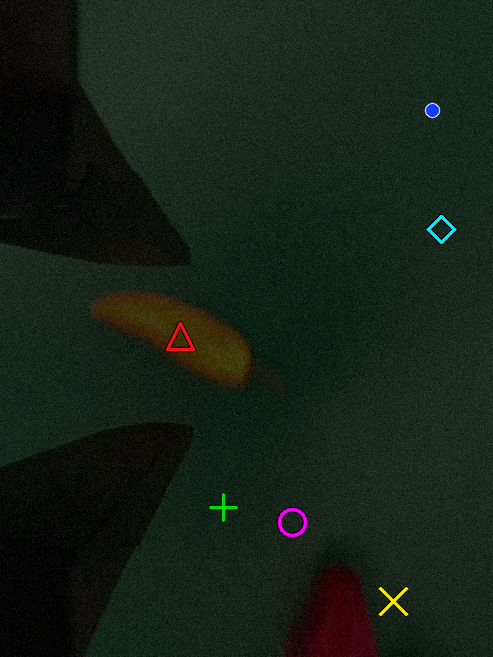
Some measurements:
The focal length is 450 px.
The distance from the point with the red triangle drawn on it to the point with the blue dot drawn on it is 10cm.
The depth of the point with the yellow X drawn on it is 13cm.
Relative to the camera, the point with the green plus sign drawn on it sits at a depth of 14cm.
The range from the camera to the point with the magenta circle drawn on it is 13cm.
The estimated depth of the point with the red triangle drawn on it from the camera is 14cm.
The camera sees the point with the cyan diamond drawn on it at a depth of 13cm.
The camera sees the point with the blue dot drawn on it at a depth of 13cm.
